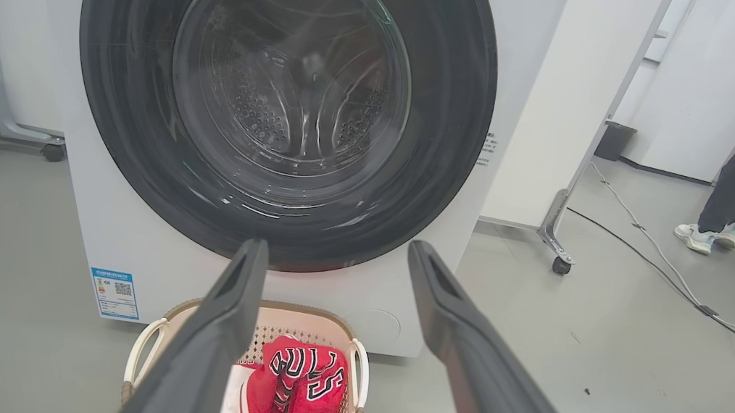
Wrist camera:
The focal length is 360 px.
Tell me the distance from the viewpoint to pixel (672, 229). Answer in inches. 61.1
Tell me the distance from the viewpoint to pixel (629, 13). Answer in inches. 32.8
Tell me the distance from the viewpoint to the door near (118, 83). Answer in inches. 14.0
Tell me the distance from the viewpoint to pixel (650, 153). Answer in inches. 99.7
Tell me the distance from the viewpoint to pixel (659, 228). Answer in inches. 59.5
Tell me the distance from the viewpoint to pixel (25, 96). Answer in inches. 37.7
So how far away from us is pixel (27, 279) in this picture (inches)? 22.2
